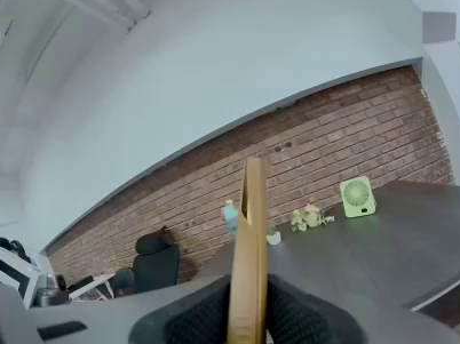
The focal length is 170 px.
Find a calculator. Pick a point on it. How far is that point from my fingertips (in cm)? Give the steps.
Where the fingertips would meet: at (243, 274), depth ≈ 10.7 cm
Calculator: at (247, 272), depth ≈ 8.9 cm
Ahead = object depth - fingertip depth = 8.9 - 10.7 = -1.8 cm
Right of the fingertips ≈ 0.3 cm
Down from the fingertips ≈ -0.9 cm
Total distance = √(ahead² + right² + down²) = √((-1.8)² + 0.3² + (-0.9)²) = 2.0 cm
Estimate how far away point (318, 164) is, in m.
0.99
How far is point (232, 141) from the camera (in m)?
1.08
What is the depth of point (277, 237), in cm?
79.3
